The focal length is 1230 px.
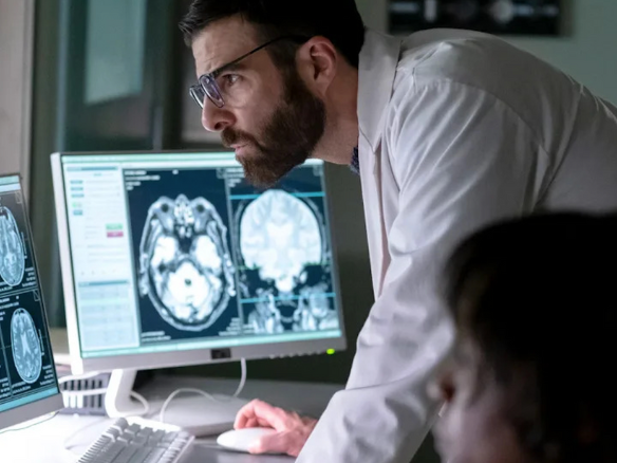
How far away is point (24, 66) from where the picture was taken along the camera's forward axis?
292 centimetres

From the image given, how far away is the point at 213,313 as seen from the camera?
244cm

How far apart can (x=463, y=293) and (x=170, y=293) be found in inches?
58.8

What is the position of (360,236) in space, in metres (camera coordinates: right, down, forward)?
(0.13, 0.01, 3.11)

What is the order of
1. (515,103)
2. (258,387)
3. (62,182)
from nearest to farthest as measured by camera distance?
(515,103), (62,182), (258,387)

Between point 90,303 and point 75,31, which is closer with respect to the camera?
point 90,303

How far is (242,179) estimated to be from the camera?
250cm

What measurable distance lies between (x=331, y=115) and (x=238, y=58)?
0.59 ft

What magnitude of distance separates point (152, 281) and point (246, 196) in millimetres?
293

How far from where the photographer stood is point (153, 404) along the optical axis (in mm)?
2474

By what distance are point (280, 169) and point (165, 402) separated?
2.08 feet

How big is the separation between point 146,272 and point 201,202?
0.65 feet

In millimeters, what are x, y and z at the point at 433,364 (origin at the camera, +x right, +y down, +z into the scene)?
(164, 174, 1627)

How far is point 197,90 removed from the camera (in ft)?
6.67

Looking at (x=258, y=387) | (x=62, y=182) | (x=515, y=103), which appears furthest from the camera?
(x=258, y=387)

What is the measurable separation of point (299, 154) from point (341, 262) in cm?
111

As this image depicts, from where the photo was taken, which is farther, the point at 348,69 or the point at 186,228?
the point at 186,228

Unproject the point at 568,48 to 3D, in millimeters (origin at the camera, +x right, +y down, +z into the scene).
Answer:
(648, -457, 3122)

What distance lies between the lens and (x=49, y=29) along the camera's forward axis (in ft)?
9.69

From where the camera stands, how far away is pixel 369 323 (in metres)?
1.69

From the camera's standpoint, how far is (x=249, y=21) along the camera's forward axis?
6.42 feet

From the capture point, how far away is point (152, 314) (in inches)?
92.4

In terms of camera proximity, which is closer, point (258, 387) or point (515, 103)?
point (515, 103)
